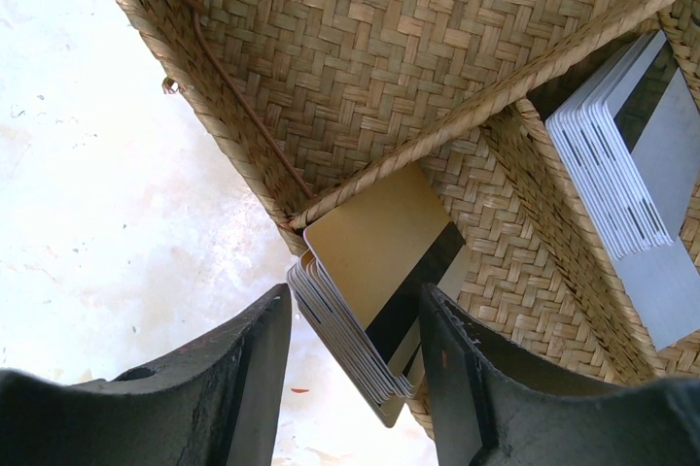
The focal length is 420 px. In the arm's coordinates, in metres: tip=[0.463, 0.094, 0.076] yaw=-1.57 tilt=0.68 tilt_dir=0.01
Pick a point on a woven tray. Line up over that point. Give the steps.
Woven tray: pixel (375, 80)
Going straight down, the gripper lands at: (354, 293)
Gap right in the image ≈ 0.007 m
Gap up in the image ≈ 0.080 m
Image right, in the arm's axes = (cos(yaw), sin(yaw)) = (cos(-1.57), sin(-1.57)) = (0.001, -1.000)
Image up, in the arm's axes = (-sin(yaw), cos(yaw)) = (1.000, 0.001)
Move = gap right · image right + gap up · image up = 0.007 · (0.001, -1.000) + 0.080 · (1.000, 0.001) = (0.080, -0.007) m
New position = tip + move = (0.463, 0.094) + (0.080, -0.007) = (0.543, 0.087) m
Length of the move = √(0.080² + (-0.007)²) = 0.080 m
Lined up to begin with (within 0.02 m)? 0.080 ≥ 0.02, so no
